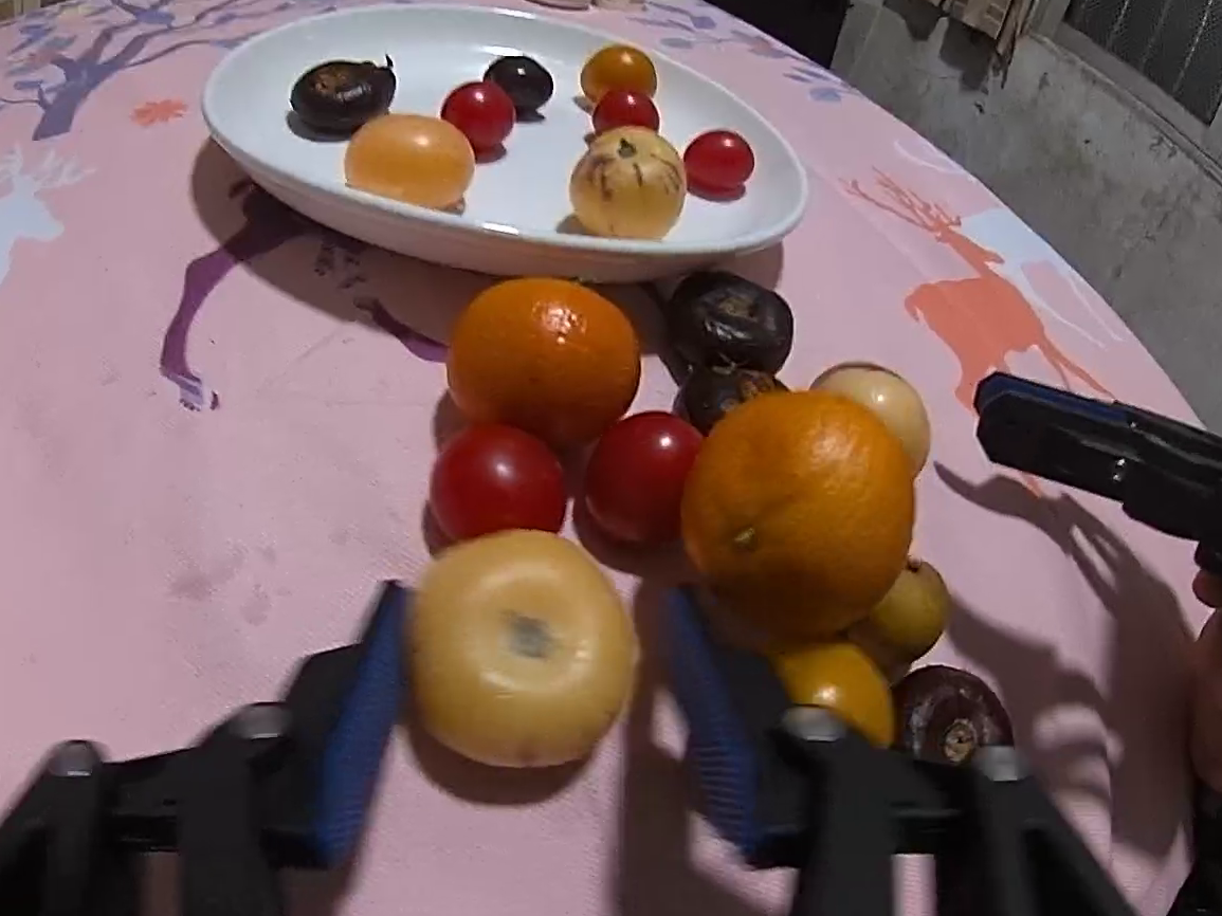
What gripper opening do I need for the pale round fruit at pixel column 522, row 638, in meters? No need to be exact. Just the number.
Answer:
0.04
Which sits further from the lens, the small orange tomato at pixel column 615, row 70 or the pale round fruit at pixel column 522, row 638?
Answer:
small orange tomato
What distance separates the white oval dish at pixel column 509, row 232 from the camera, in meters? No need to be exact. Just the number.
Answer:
0.16
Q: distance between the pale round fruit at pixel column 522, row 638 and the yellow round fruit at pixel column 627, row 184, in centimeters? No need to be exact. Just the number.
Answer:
15
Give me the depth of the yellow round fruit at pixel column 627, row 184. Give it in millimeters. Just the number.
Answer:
195
